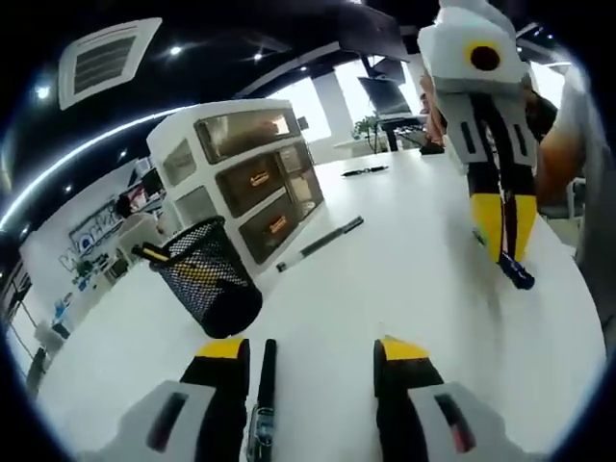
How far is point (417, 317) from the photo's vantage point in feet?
0.438

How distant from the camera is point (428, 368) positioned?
0.066 meters

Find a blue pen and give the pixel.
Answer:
(514, 272)

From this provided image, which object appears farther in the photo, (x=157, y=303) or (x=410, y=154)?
(x=410, y=154)

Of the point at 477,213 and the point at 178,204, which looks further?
the point at 178,204

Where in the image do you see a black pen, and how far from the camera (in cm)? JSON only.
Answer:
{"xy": [266, 380], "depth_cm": 11.9}

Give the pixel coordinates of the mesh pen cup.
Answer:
[210,274]

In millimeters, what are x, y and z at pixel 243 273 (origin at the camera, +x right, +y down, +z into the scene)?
(-69, 30, 197)

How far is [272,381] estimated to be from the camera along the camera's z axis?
0.398 feet

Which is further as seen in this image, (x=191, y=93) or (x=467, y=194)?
(x=191, y=93)

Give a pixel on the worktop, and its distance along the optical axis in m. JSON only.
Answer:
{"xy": [403, 289], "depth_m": 0.163}

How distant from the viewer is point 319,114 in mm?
3783

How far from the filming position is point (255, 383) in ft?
0.412

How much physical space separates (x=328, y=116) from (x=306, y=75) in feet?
3.753

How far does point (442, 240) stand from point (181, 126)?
0.334 m

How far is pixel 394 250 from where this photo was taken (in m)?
0.214

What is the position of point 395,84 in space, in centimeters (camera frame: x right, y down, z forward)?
(47.5, -91.7, 83.1)

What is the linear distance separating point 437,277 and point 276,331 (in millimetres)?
153

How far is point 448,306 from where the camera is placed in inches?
5.06

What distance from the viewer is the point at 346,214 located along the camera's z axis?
1.119 ft

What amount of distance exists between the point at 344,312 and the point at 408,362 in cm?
9.4
